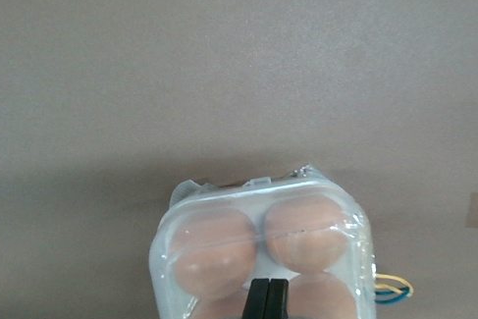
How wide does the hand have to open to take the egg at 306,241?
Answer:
3.5 cm
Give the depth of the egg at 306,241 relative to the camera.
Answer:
17.4 cm
